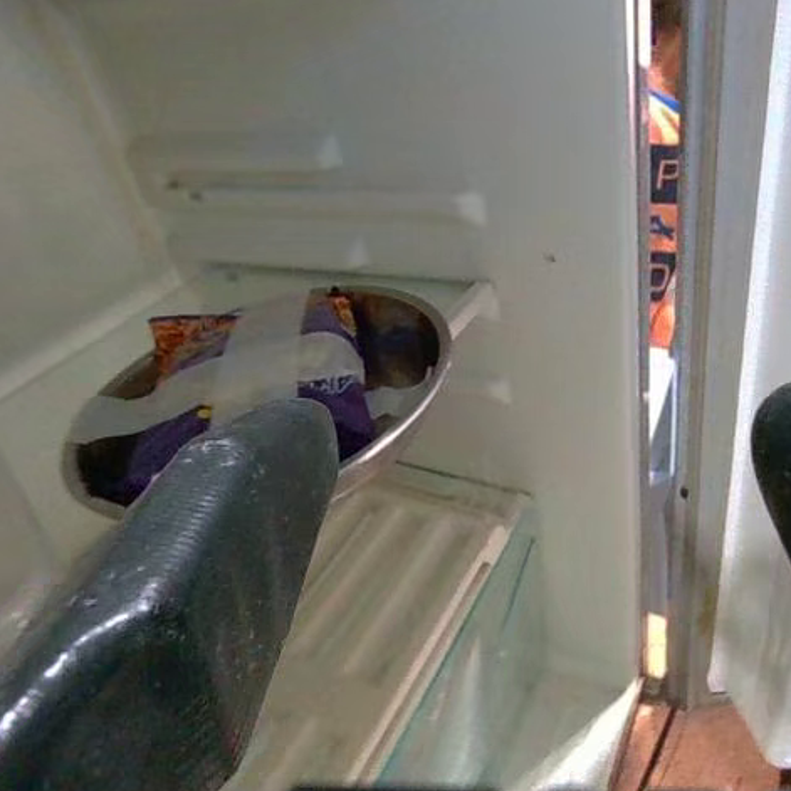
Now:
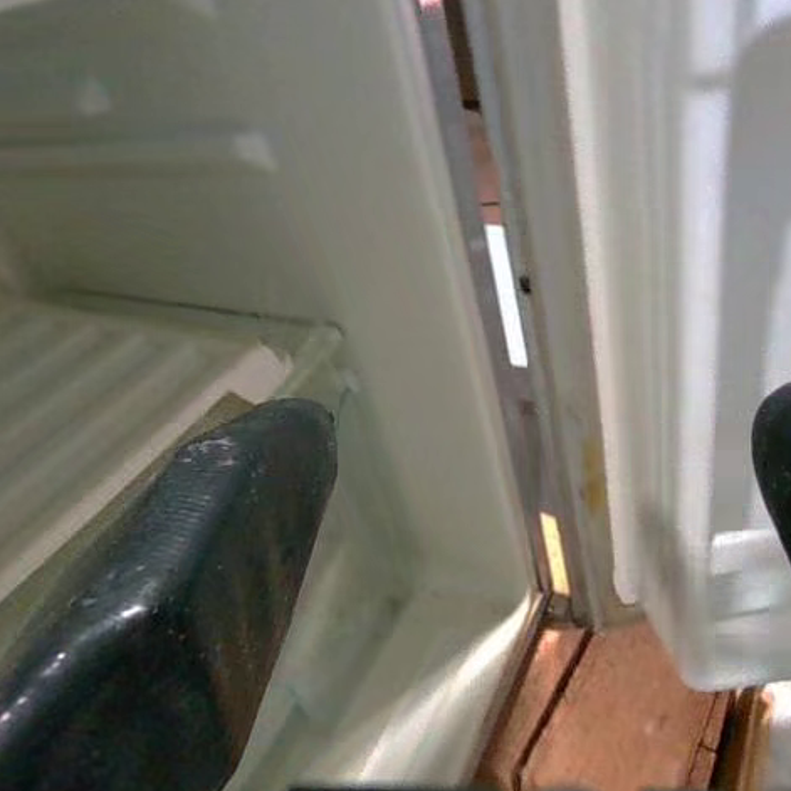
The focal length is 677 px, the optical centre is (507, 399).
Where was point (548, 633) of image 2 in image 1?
[643, 708]
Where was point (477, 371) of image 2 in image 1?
[634, 537]
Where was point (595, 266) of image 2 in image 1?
[740, 495]
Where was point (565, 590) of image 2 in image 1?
[660, 675]
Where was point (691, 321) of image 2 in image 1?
out of view
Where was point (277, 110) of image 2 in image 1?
[531, 379]
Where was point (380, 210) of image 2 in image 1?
[589, 441]
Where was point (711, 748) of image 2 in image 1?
out of view
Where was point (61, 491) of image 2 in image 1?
[402, 637]
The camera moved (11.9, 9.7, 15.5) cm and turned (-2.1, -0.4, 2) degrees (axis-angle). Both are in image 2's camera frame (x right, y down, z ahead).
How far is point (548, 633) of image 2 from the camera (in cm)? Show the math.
Same point in image 1: (643, 708)
Lens distortion: small
Corrected for the turn = (643, 708) rotated by (2.1, 0.4, -2) degrees = (656, 674)
Shift in x = 656 − 548 = 108 px
Pixels from centre = 656 − 507 = 149 px
Depth = (focal length × move right − pixels from centre × move ahead) / shift = (677 × 11.9 − 149 × 15.5) / 108 = (8056.3 − 2309.5) / 108 = 5746.8 / 108 = 53.2 cm
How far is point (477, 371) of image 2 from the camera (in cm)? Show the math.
Same point in image 1: (634, 537)
Lens distortion: small
Corrected for the turn = (634, 537) rotated by (2.1, 0.4, -2) degrees = (642, 507)
Shift in x = 642 − 477 = 165 px
Pixels from centre = 642 − 507 = 135 px
Depth = (focal length × move right − pixels from centre × move ahead) / shift = (677 × 11.9 − 135 × 15.5) / 165 = (8056.3 − 2092.5) / 165 = 5963.8 / 165 = 36.1 cm
